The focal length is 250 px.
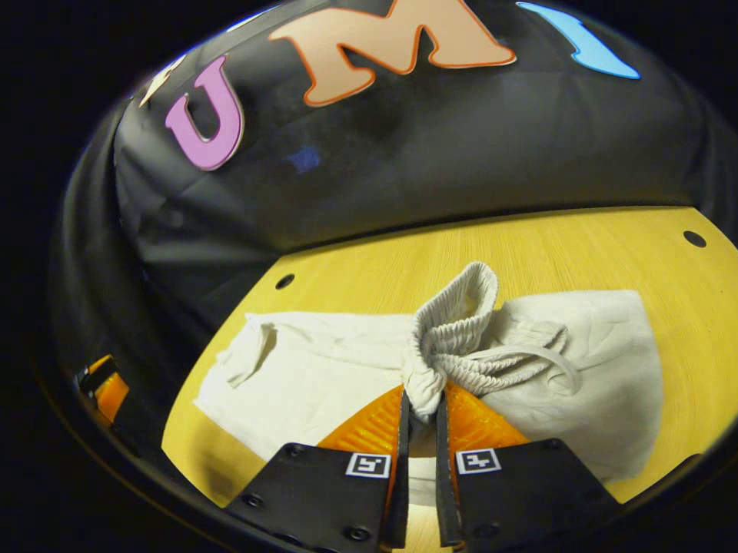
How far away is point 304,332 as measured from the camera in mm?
266

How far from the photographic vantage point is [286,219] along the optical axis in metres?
0.634

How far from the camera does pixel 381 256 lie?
0.525 m

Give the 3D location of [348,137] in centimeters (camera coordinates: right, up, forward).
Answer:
(-5.9, 33.4, 45.1)

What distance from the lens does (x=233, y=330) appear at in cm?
47.5

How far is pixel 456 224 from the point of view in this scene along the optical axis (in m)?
0.523

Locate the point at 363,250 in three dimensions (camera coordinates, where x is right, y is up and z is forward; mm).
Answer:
(-15, 69, 582)

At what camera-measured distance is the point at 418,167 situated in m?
0.449

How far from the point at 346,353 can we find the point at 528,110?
51.7 centimetres

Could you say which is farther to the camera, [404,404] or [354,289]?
[354,289]

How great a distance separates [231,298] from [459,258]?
32.91 inches

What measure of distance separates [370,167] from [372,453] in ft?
1.763

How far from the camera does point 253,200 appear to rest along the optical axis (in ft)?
1.999

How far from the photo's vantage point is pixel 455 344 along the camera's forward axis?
5.37 inches

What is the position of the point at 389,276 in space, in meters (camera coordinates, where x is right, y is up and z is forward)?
(0.037, -0.001, 0.451)

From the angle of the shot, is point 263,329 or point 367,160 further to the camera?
point 367,160

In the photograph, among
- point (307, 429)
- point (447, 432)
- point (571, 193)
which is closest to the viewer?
point (447, 432)

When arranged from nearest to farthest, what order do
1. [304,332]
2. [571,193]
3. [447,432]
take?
[447,432] → [304,332] → [571,193]

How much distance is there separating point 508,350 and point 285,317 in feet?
0.850

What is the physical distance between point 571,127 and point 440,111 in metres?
0.255

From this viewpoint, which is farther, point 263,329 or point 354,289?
point 354,289

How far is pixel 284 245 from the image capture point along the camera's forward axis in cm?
69.6

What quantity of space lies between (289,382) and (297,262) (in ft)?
1.679
